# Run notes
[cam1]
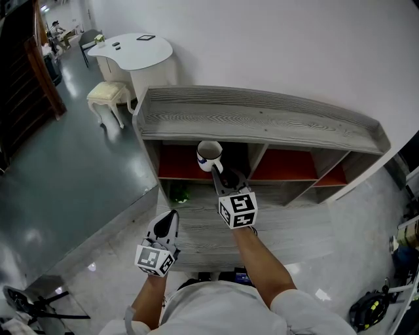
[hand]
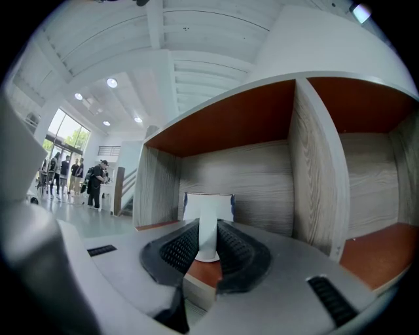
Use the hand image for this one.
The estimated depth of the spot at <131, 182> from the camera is 2544 mm.
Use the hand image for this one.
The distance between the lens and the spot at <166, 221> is 257 mm.
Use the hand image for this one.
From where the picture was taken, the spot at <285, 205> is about 152 mm away.
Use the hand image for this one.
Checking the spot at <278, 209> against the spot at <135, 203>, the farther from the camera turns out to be the spot at <135, 203>.
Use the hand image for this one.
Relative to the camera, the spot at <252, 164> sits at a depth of 199 mm.
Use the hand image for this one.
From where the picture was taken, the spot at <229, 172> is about 225 mm away.
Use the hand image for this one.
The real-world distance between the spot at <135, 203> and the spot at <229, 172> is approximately 234 mm.
